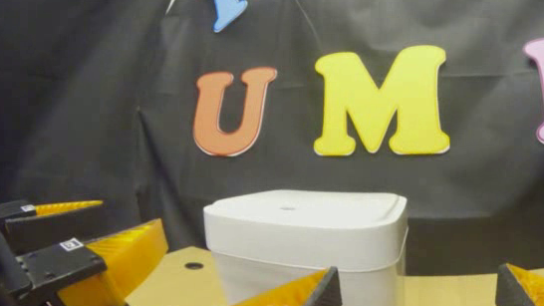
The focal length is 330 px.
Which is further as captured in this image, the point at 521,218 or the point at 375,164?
the point at 375,164

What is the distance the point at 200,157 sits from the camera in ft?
3.417

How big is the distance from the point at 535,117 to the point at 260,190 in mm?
751

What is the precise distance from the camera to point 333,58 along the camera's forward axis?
0.812 meters

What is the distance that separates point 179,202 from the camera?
109.0 cm

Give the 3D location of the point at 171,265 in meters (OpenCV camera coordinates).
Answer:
(-0.334, 0.356, 0.858)

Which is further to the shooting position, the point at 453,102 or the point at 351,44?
the point at 351,44

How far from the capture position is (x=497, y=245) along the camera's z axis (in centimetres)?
56.7

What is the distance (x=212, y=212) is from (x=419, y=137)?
555mm

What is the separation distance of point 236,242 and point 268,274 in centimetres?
4.5

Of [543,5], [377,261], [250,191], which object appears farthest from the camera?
[250,191]

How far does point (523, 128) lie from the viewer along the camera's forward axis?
528mm

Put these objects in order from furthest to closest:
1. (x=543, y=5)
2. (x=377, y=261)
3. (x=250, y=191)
(x=250, y=191), (x=543, y=5), (x=377, y=261)

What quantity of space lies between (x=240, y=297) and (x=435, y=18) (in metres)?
0.799

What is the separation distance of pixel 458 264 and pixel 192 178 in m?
0.844

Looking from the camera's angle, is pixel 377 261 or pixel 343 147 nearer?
pixel 377 261

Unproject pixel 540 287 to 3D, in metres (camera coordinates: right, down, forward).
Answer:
(0.097, 0.067, 0.083)

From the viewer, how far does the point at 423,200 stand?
665mm

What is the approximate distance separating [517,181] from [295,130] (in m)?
0.585

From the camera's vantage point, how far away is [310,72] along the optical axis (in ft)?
2.802

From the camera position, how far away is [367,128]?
0.755m

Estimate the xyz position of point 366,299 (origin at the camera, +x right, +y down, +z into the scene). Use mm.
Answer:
(71, 153, 257)

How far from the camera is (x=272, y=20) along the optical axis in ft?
3.117
